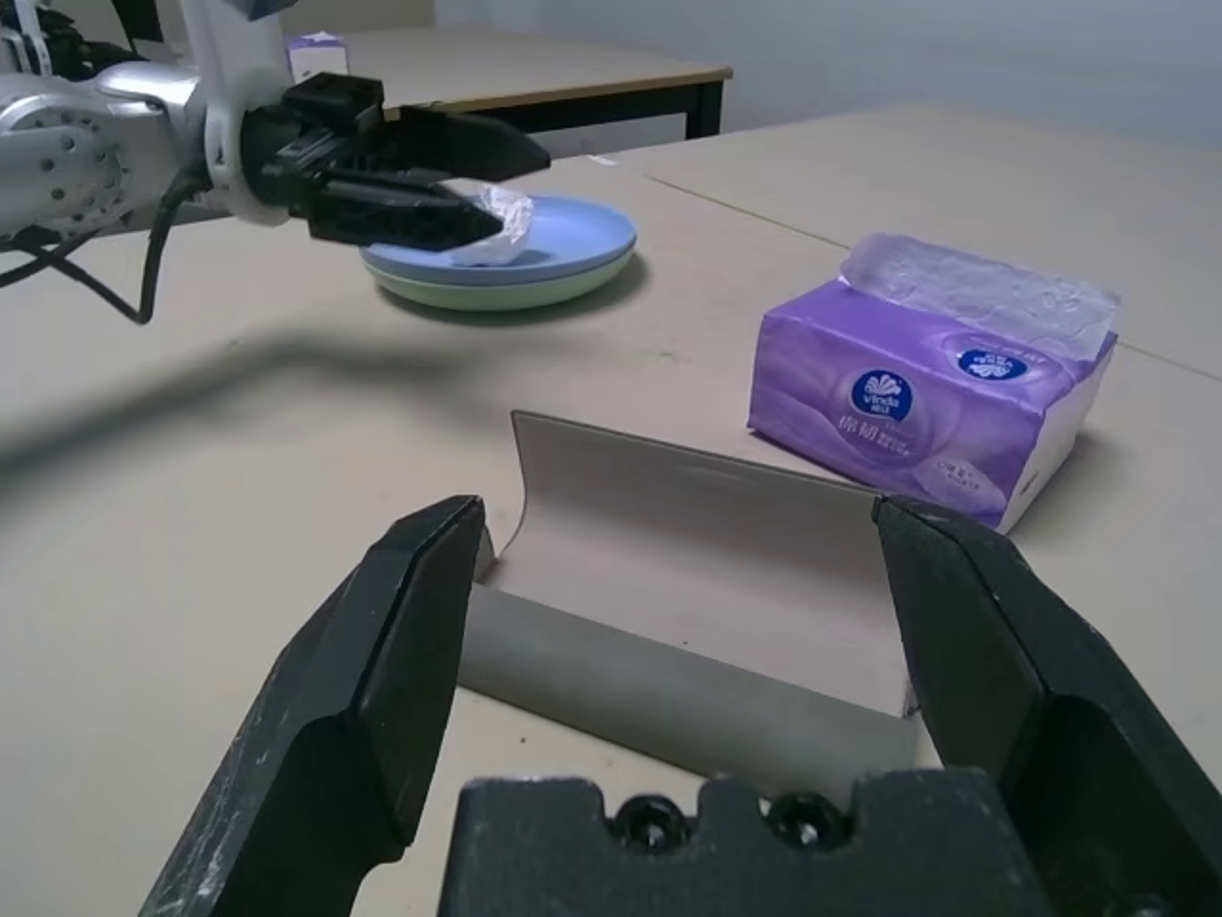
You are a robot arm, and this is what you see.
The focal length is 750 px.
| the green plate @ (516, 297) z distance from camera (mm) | 450 |
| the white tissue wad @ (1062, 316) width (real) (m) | 0.028 |
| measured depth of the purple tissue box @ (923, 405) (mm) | 298 |
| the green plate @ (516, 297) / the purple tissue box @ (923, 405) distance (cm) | 24.7 |
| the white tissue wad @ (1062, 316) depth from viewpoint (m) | 0.296 |
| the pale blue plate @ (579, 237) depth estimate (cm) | 57.0 |
